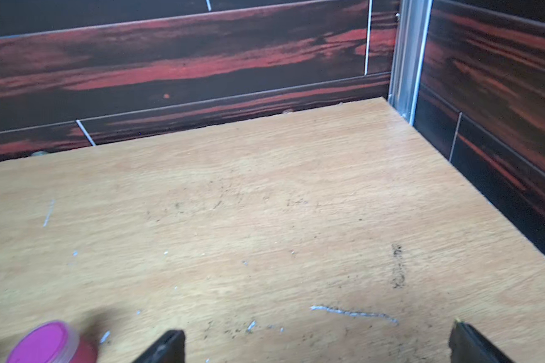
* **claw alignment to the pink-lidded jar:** 15.8 cm left, then 7.7 cm down
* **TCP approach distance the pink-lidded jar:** 4.1 cm
